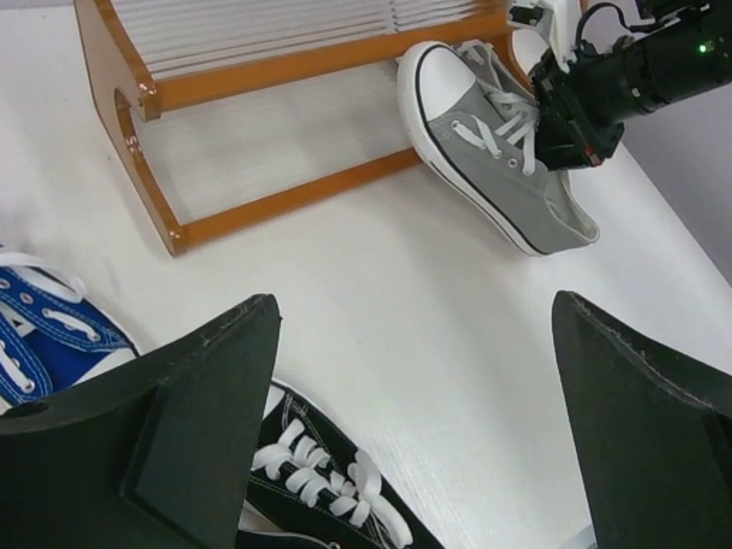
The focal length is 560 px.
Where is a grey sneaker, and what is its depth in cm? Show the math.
Position in the image: (470, 118)
Edge pixels: (434, 43), (539, 254)
Apparent size = sqrt((539 - 434)^2 + (254 - 43)^2) = 236 px
Actual size ≈ 22.0 cm
Distance from the camera = focal length * actual size / apparent size = 560 * 22.0 / 236 = 52.2 cm
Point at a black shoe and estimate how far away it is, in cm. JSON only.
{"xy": [319, 487], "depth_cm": 37.1}
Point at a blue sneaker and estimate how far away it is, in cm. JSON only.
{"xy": [26, 331], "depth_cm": 38.2}
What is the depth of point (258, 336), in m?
0.130
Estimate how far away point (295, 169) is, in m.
0.583
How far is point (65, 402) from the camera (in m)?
0.077
